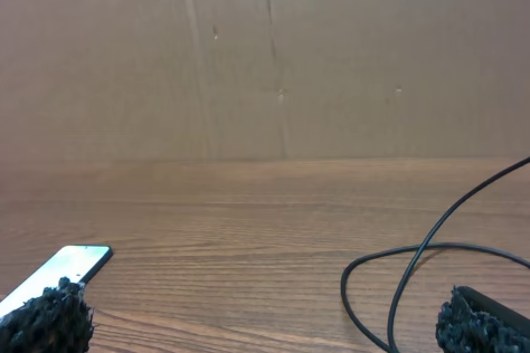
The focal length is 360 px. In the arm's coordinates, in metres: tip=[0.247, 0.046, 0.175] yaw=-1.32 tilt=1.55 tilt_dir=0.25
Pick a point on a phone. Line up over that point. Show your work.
Phone: pixel (78, 260)
Going straight down, the gripper lands: below the image
Gap right in the image ≈ -0.258 m
Gap up in the image ≈ 0.273 m
Image right, in the arm's axes = (cos(yaw), sin(yaw)) = (cos(-1.32), sin(-1.32)) = (0.248, -0.969)
Image up, in the arm's axes = (-sin(yaw), cos(yaw)) = (0.969, 0.248)
Move = gap right × image right + gap up × image up = -0.258 × (0.248, -0.969) + 0.273 × (0.969, 0.248) = (0.201, 0.318) m
New position = tip + move = (0.247, 0.046) + (0.201, 0.318) = (0.448, 0.364) m
Length of the move = √(0.201² + 0.318²) = 0.376 m
Already lined up (within 0.02 m)? 0.376 ≥ 0.02, so no
